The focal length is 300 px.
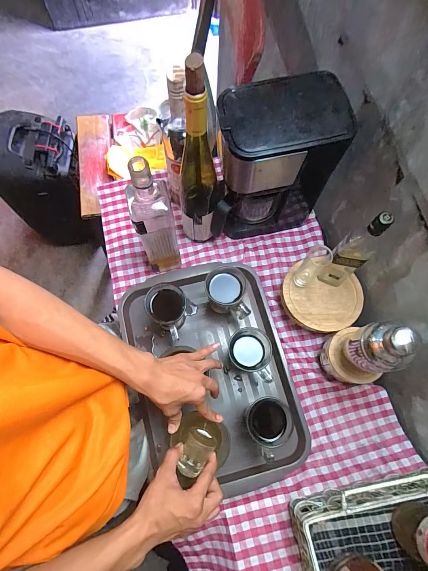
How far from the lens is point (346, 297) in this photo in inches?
22.99

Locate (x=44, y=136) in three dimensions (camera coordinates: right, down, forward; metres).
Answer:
(-0.547, -0.471, 0.974)

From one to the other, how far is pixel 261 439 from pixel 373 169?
48.1cm

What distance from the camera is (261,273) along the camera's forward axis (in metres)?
0.641

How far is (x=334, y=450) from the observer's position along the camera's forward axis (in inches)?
20.63

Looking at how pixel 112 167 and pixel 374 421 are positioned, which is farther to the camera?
pixel 112 167

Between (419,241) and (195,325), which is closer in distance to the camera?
(419,241)

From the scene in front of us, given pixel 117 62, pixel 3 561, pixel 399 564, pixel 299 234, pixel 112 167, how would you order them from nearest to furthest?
pixel 3 561 < pixel 399 564 < pixel 299 234 < pixel 112 167 < pixel 117 62

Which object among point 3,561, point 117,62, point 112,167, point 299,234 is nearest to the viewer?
point 3,561

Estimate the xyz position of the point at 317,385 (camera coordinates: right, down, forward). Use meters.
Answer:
(0.200, 0.196, 0.567)

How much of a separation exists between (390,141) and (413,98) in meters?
0.057

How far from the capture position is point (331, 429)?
0.543m

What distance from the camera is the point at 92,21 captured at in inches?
70.07

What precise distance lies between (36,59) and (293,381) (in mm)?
2112

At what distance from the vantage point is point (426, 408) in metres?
0.489

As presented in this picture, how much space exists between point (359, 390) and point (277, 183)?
406mm

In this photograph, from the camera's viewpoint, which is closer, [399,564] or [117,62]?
[399,564]

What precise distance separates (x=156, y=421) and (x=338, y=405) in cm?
35.2

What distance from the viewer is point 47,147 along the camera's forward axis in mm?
972

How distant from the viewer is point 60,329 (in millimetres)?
330

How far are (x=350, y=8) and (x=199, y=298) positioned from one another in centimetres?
54.4

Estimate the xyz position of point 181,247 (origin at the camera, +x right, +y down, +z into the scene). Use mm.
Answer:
(-74, -83, 674)

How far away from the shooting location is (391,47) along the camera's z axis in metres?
0.450
